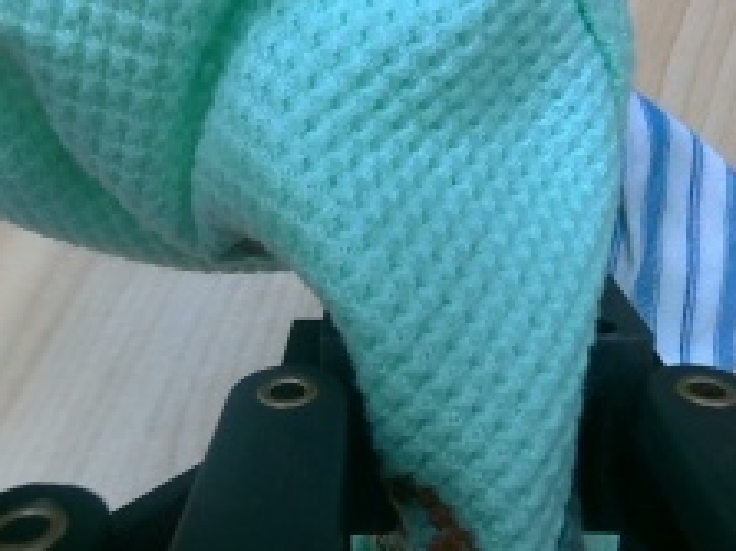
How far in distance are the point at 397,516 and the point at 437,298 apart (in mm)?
26

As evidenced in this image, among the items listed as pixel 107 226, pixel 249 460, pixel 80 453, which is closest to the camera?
pixel 249 460

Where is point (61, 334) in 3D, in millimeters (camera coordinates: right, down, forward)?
(-82, 16, 194)

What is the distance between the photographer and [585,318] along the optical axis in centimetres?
7.8

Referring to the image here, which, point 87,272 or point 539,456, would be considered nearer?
point 539,456

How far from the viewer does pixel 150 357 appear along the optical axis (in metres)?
0.190

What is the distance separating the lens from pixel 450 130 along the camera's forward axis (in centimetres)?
7.7

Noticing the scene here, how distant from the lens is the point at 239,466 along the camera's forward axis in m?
0.066

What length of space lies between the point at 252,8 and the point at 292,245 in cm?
2.6

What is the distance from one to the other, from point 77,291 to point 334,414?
145 millimetres

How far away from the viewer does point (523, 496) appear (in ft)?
0.247

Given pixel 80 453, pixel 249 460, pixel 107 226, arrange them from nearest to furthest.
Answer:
pixel 249 460, pixel 107 226, pixel 80 453

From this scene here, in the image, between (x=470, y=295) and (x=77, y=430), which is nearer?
(x=470, y=295)

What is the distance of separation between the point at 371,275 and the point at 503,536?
0.103 feet

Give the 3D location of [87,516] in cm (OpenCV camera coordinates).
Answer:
(-2.4, 2.1, 6.2)

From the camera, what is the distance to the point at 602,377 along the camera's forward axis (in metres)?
0.083

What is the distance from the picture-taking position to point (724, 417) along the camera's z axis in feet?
0.230

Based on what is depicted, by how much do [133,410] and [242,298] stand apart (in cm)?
4.0

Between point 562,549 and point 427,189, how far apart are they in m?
0.043

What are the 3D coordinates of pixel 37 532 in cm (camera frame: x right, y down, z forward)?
(-2.9, 2.2, 6.3)

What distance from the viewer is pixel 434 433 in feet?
0.251

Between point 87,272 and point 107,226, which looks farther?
point 87,272

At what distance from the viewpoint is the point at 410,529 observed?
8.0 centimetres
